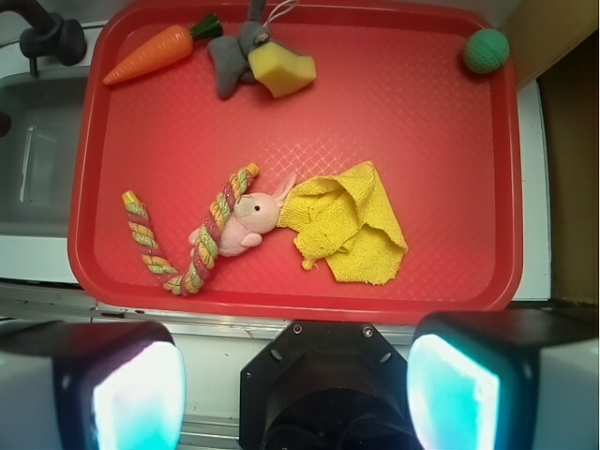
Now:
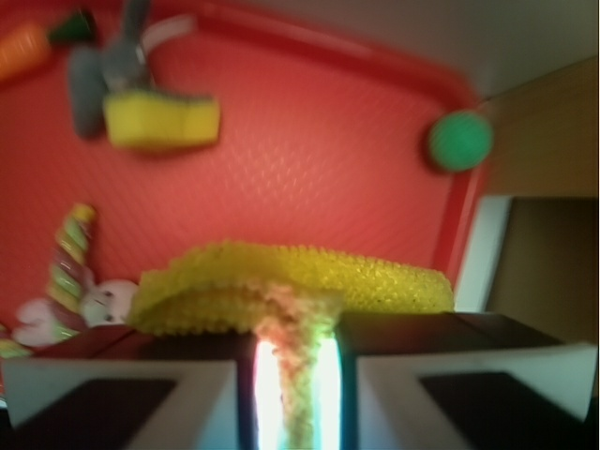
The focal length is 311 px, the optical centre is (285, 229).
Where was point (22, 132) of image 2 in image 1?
[177, 99]
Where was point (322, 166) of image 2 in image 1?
[392, 88]
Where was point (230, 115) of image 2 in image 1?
[320, 65]
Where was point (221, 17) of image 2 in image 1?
[304, 7]
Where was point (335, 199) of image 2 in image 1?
[406, 109]
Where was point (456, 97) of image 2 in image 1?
[473, 28]
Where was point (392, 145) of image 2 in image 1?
[438, 67]
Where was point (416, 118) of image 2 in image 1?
[450, 47]
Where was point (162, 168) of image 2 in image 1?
[279, 106]
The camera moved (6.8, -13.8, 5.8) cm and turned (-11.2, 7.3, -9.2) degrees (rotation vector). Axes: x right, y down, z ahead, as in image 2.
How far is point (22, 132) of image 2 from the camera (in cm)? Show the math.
Same point in image 1: (177, 99)
Lens distortion: too large to triangulate
Depth ≈ 20.3 cm
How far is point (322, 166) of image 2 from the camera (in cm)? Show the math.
Same point in image 1: (392, 88)
Lens distortion: small
Corrected for the turn = (392, 88) rotated by (11.2, -7.3, 9.2) degrees = (386, 33)
Parallax in y = 33 - 166 = -133 px
Pixels from centre = 33 - 229 = -196 px
Depth = (focal length · move down - pixels from centre · move ahead) / parallax = (311 · (-13.8) - (-196) · 5.8) / (-133) = (-4291.8 - (-1136.8)) / (-133) = -3155 / (-133) = 23.7 cm
